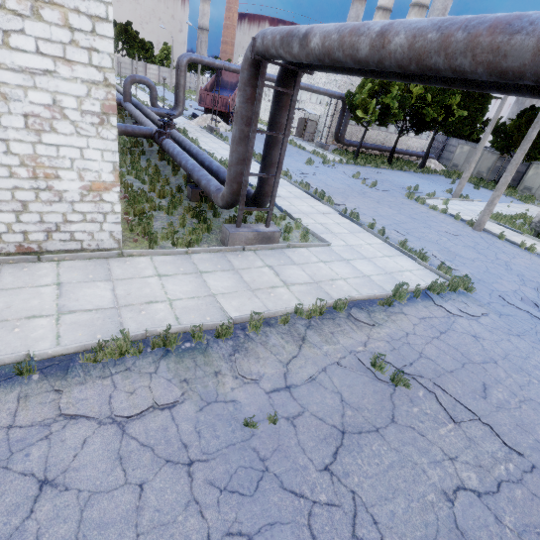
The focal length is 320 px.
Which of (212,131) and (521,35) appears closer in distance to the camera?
(521,35)

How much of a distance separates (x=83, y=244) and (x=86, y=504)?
6.01 m

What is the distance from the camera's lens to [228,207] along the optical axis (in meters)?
9.77

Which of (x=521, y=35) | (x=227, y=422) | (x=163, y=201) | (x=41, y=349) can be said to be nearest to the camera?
(x=521, y=35)

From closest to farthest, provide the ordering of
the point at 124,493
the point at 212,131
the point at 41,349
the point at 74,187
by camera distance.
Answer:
1. the point at 124,493
2. the point at 41,349
3. the point at 74,187
4. the point at 212,131

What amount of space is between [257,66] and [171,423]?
7794mm

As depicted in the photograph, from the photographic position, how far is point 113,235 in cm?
804

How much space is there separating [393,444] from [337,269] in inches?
224

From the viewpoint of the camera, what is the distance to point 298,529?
3598 millimetres

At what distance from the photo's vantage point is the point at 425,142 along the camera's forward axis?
143 feet

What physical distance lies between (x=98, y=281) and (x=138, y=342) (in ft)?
6.87

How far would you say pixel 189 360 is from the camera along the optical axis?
5.48 metres

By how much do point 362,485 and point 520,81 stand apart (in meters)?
5.07

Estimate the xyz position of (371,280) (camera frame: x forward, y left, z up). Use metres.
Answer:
(9.57, -3.06, -0.34)

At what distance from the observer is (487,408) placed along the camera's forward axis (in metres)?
5.85

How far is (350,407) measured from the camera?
17.3 feet

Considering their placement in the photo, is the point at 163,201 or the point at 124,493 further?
the point at 163,201

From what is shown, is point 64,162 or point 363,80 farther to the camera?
point 363,80

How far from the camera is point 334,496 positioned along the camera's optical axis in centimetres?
399

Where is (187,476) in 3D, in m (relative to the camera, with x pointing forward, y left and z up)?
(3.86, 1.02, -2.57)

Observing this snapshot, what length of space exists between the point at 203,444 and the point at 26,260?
227 inches

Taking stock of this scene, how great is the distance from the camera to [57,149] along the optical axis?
6627mm

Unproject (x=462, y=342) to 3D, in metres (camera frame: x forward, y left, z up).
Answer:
(7.68, -4.69, -1.77)
